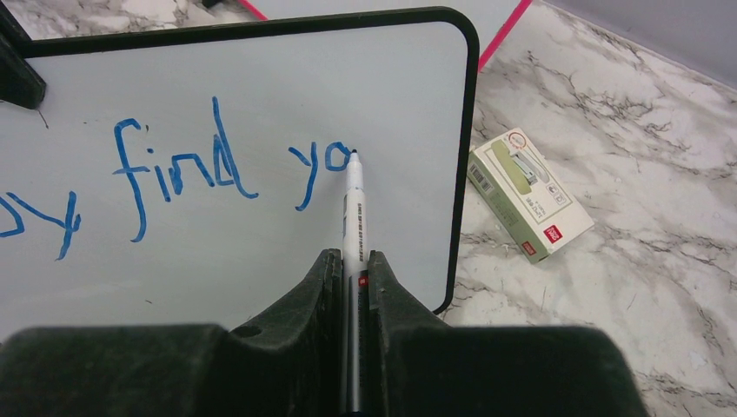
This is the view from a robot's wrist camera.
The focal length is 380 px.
> Tell me the distance from the camera to the point at (563, 314). [inches]
12.8
> What's the range from the camera to the point at (296, 302) in inches?
3.9
> distance from camera to the point at (370, 36) in inches?
6.5
> Check whether the distance from the camera to the point at (646, 101) is below 8 inches.
No
> Which of the point at (102, 138) and the point at (202, 317) is the camera farther from?
point at (202, 317)
> How much distance separates the camera from the point at (400, 31) in inches?
6.6
